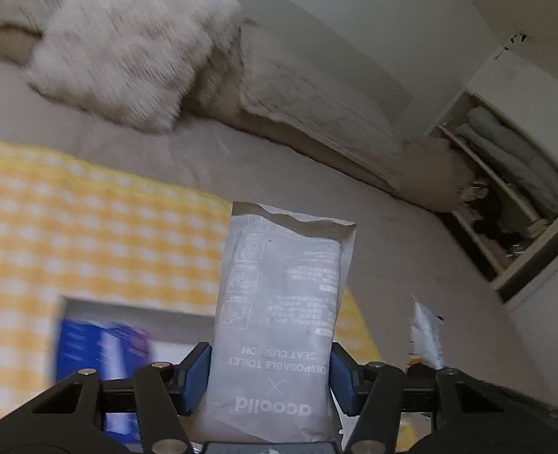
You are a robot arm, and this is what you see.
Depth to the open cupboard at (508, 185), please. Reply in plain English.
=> The z-distance from the camera to the open cupboard at (508, 185) is 48.5 in.
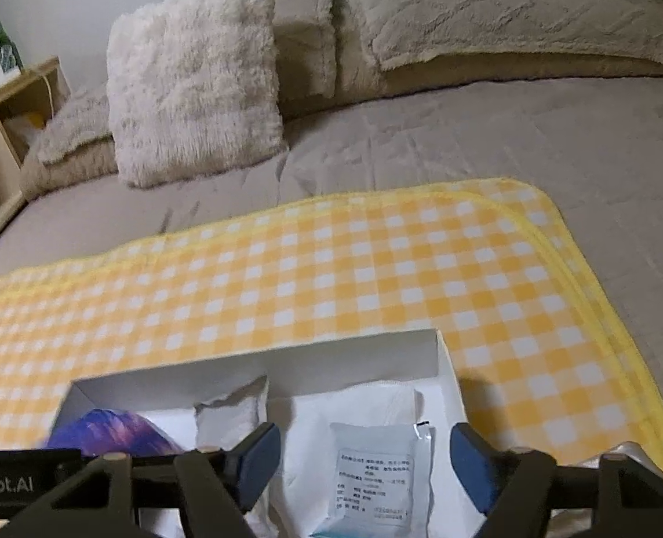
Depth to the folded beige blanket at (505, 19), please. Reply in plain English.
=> The z-distance from the camera to the folded beige blanket at (505, 19) is 27.4 in.
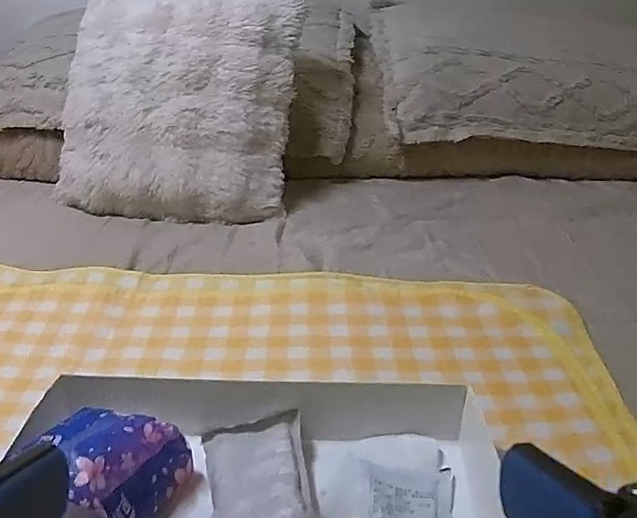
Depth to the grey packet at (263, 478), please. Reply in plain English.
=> The z-distance from the camera to the grey packet at (263, 478) is 16.3 in.
